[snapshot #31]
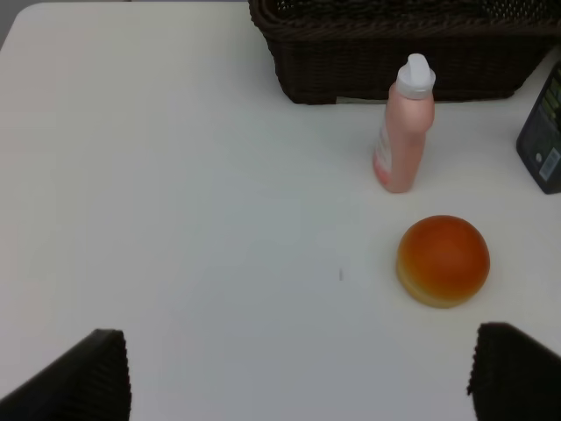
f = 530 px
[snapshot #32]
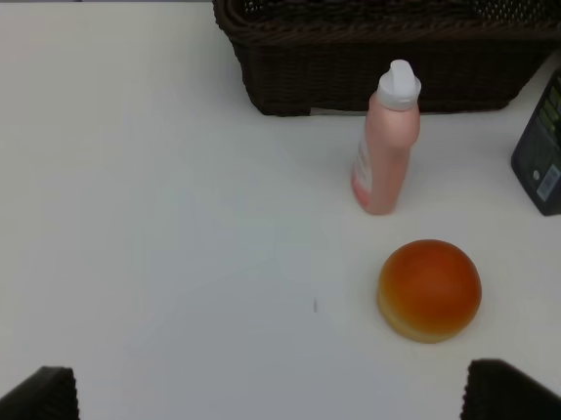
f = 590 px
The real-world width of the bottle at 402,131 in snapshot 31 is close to 4 centimeters.
